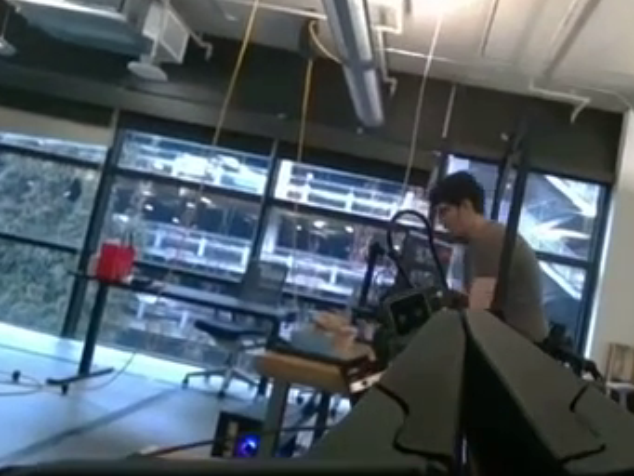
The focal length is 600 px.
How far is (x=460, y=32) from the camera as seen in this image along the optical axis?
3996mm

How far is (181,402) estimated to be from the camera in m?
4.35

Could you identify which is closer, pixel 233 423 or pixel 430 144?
pixel 233 423

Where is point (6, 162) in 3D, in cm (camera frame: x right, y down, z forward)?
(-245.2, -60.6, 524.9)

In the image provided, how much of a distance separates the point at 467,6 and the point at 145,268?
3.08 meters

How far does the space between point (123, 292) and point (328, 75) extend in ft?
7.66

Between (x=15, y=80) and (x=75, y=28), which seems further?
(x=15, y=80)

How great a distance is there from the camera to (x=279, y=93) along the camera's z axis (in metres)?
4.90

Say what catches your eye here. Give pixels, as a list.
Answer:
- person (493, 264)

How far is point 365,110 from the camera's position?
455.4cm

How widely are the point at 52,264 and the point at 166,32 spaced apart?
2006mm

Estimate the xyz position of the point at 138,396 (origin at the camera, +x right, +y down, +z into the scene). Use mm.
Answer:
(-1175, 1069, 4287)

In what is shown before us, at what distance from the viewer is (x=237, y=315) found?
4747mm

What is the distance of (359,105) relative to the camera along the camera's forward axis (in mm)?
4475

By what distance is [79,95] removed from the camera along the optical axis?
5.18 m

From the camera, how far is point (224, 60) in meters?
5.02

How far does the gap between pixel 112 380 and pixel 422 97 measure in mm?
3127

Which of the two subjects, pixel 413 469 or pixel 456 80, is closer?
pixel 413 469
